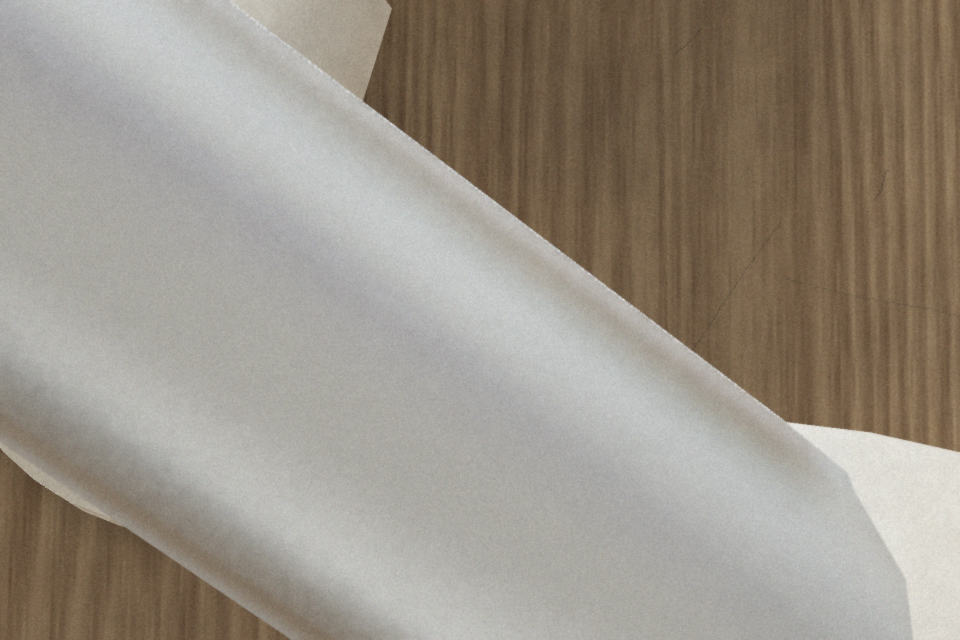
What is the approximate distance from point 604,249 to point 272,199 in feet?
1.254

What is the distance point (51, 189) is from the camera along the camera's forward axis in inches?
14.56

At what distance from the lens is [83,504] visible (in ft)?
2.351

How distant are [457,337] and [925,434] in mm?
380

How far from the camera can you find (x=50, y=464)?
1.314ft

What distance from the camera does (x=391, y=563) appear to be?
15.51 inches

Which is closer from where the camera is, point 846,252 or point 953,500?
point 953,500

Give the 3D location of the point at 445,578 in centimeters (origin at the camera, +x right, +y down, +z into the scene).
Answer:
(-0.5, 3.5, 39.5)

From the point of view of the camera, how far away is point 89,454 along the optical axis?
1.281 ft

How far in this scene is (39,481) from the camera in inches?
28.26

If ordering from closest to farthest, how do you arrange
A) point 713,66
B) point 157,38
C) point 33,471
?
1. point 157,38
2. point 33,471
3. point 713,66

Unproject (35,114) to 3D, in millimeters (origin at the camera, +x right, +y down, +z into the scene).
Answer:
(-56, -26, 369)

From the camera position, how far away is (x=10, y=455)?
2.358ft

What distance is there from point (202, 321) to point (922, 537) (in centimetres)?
11.4

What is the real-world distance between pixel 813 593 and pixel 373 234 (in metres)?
0.082

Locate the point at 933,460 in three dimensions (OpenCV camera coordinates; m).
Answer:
(0.066, 0.021, 0.425)

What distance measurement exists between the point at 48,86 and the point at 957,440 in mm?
426

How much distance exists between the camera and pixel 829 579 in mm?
414

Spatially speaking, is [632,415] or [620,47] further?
[620,47]

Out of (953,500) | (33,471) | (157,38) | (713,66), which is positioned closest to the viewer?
(157,38)

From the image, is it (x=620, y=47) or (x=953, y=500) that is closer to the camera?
(x=953, y=500)

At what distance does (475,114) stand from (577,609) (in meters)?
0.378

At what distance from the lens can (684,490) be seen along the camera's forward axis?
1.326ft
